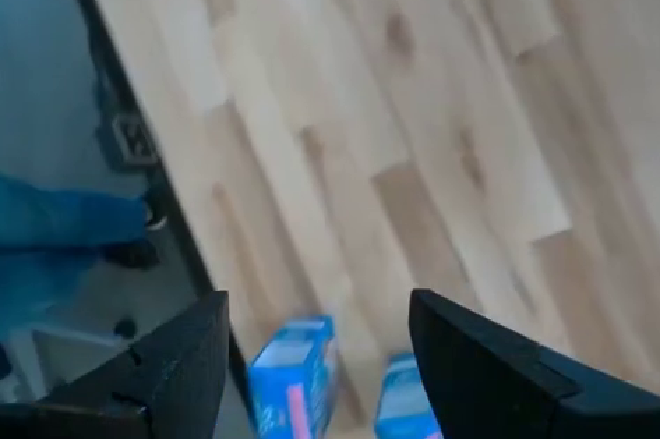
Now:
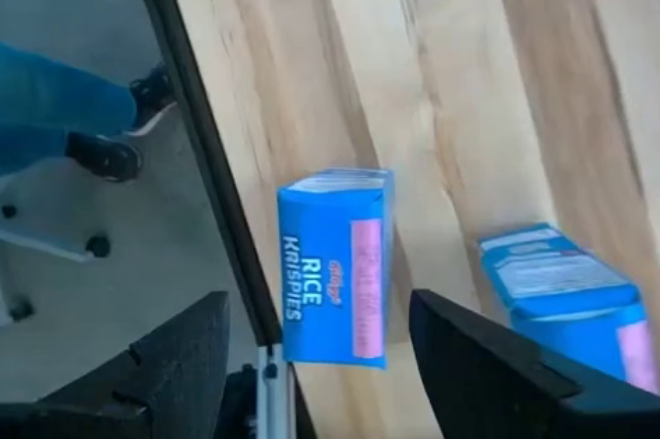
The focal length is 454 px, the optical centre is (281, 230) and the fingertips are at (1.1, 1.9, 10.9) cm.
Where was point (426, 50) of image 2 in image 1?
[342, 241]
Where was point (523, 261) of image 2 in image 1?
[397, 389]
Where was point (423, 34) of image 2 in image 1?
[339, 231]
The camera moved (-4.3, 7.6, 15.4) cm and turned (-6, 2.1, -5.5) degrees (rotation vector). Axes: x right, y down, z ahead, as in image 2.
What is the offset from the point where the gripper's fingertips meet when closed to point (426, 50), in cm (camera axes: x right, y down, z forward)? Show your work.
In image 1: (342, 241)
Lens distortion: small
Corrected for the turn = (342, 241) rotated by (6, -2.1, 5.5) degrees = (326, 198)
Parallax in y = 198 - 50 = 148 px
Pixels from centre = 198 - 230 = -32 px
Depth = (focal length * move down - pixels from centre * move ahead) / parallax = (454 * 7.6 - (-32) * 15.4) / 148 = (3450.4 - (-492.8)) / 148 = 3943.2 / 148 = 26.6 cm
Right of the camera = (x - centre x) * depth / focal length = (426 - 281) * 26.6 / 454 = 8.5 cm
Down from the camera = (y - centre y) * depth / focal length = (50 - 230) * 26.6 / 454 = -10.5 cm
Offset = (right, down, depth) - fingertips = (8.5, -10.5, 26.6) - (1.1, 1.9, 10.9) = (7.4, -12.4, 15.7) cm
If I closed now, would that point be between the fingertips? no
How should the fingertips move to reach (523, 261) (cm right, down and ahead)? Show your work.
In image 1: (397, 389)
Lens distortion: small
Corrected for the turn = (397, 389) rotated by (6, -2.1, 5.5) degrees = (363, 345)
Parallax in x = 363 - 523 = -160 px
Pixels from centre = 363 - 281 = 82 px
Depth = (focal length * move right - pixels from centre * move ahead) / parallax = (454 * (-4.3) - 82 * 15.4) / (-160) = (-1952.2 - 1262.8) / (-160) = -3215 / (-160) = 20.1 cm
Right of the camera = (x - centre x) * depth / focal length = (523 - 281) * 20.1 / 454 = 10.7 cm
Down from the camera = (y - centre y) * depth / focal length = (261 - 230) * 20.1 / 454 = 1.4 cm
Offset = (right, down, depth) - fingertips = (10.7, 1.4, 20.1) - (1.1, 1.9, 10.9) = (9.6, -0.5, 9.2) cm
If I closed now, would that point be between the fingertips? no
